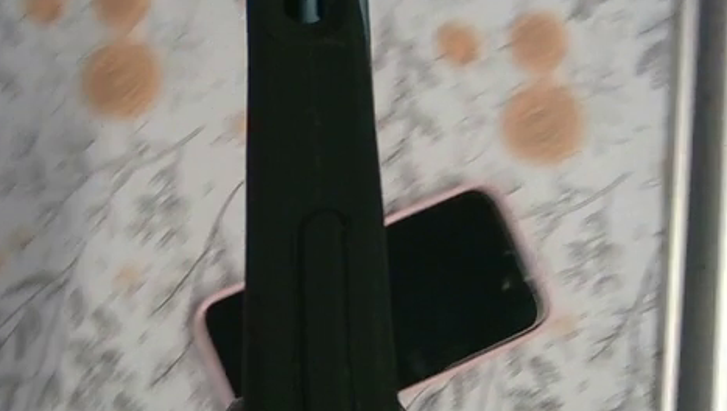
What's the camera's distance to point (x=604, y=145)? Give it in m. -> 0.331 m
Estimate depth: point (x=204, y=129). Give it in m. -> 0.316 m
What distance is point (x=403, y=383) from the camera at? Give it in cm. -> 30.1 cm
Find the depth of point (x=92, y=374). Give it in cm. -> 30.2 cm
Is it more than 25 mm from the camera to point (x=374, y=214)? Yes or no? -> yes
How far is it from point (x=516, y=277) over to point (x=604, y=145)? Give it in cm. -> 7.9 cm
